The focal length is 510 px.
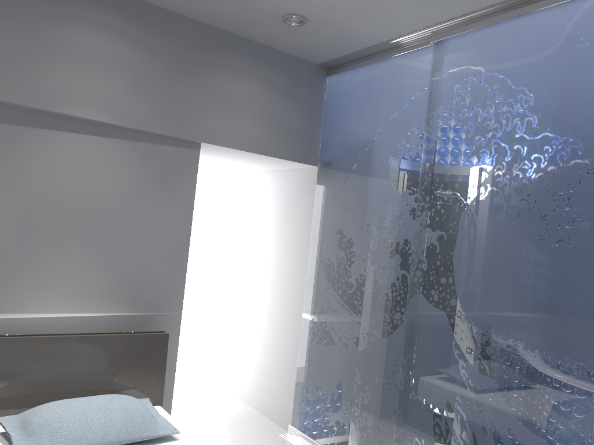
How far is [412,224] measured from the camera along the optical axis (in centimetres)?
303

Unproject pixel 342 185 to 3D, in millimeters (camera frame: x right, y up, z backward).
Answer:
(317, 256, -3581)

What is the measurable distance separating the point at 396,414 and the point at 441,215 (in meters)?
1.17

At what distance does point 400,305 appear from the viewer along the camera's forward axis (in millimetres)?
3035

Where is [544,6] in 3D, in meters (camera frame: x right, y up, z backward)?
(1.18, 1.03, -2.45)

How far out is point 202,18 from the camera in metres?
3.19

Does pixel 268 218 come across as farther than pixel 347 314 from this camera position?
Yes

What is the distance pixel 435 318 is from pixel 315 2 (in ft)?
6.04

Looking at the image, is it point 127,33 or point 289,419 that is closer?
point 127,33

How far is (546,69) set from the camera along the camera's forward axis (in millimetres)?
2413

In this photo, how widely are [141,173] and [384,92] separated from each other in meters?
1.61

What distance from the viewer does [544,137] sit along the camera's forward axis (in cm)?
239

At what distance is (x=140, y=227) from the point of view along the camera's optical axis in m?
3.11

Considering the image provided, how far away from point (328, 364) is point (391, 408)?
0.61 metres

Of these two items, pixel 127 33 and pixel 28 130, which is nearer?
pixel 28 130

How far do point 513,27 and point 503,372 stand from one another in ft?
5.58

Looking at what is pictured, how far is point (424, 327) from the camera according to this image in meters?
2.84

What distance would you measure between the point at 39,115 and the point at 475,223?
2381mm

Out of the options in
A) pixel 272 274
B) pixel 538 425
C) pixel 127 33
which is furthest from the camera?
pixel 272 274

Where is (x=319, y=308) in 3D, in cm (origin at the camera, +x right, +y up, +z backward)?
(16, -61, -365)

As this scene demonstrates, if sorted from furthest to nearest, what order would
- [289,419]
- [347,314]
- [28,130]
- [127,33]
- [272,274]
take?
[272,274], [289,419], [347,314], [127,33], [28,130]

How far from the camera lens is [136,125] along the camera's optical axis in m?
3.03

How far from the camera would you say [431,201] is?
9.50 feet
